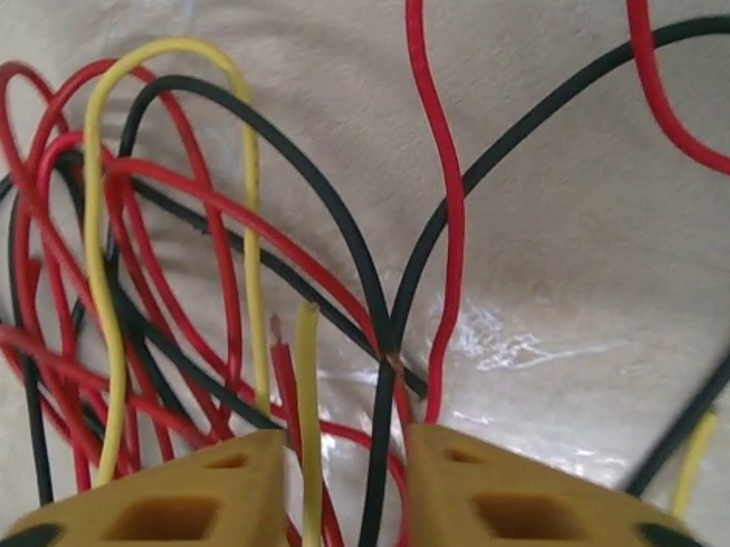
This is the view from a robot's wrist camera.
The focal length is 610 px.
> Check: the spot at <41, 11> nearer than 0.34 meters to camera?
Yes
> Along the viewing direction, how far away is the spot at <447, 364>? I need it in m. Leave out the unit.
0.145
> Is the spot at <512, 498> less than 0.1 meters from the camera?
Yes
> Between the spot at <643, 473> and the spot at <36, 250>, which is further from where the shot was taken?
spot at <36, 250>
